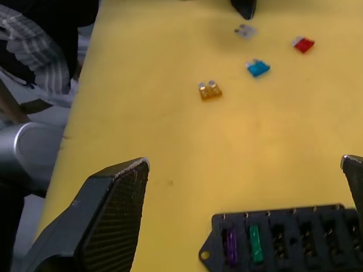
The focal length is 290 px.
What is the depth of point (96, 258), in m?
0.063
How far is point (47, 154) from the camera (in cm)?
40.2
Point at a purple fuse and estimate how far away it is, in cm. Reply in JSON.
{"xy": [230, 247], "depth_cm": 16.9}
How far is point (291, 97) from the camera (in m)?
0.260
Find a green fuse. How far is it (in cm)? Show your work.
Location: (256, 244)
Edges: (253, 225), (258, 263)
Size in the image = sqrt((258 - 253)^2 + (263 - 225)^2) = 38 px
Real size: about 2.2 cm
Depth = focal length * real size / size in the image = 290 * 2.2 / 38 = 16.8 cm
